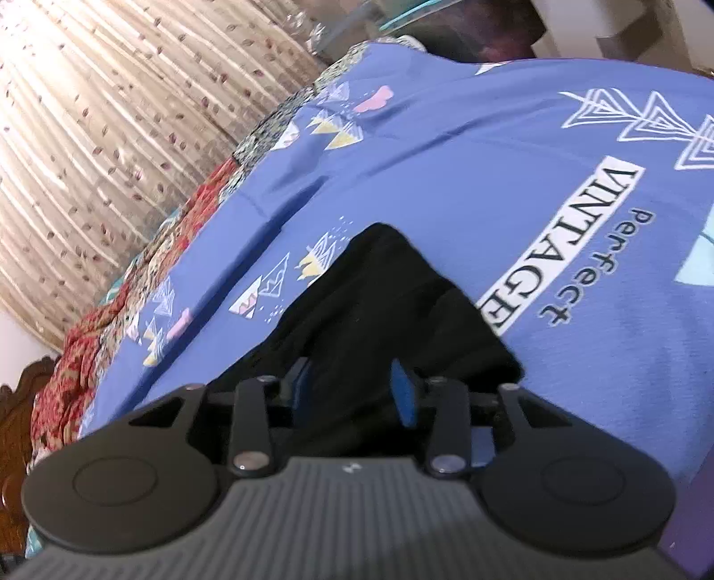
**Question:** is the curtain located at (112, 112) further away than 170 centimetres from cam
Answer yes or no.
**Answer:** No

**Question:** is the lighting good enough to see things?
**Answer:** yeah, bright enough and fairly even

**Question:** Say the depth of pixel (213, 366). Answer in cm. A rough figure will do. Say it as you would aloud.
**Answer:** Thirty-five centimetres

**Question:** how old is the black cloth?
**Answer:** can't tell its age from a photo.

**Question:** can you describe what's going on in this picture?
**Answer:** a dark gripper is at the bottom of the view, in front of a piece of black cloth lying on a blue printed sheet. the sheet has white lettering and little triangle and heart designs on it. behind it there's some patterned red fabric, a long curtain and some containers.

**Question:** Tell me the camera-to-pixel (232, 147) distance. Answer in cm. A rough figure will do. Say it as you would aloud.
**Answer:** One hundred six centimetres

